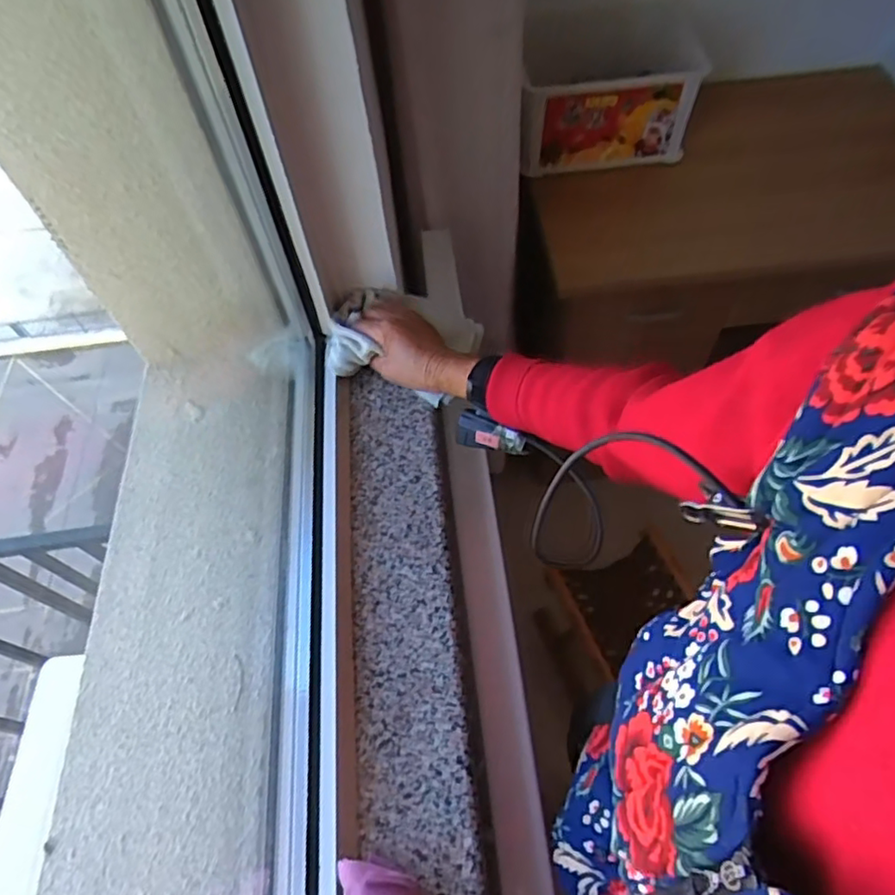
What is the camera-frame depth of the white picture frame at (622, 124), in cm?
109.7
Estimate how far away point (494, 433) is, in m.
0.604
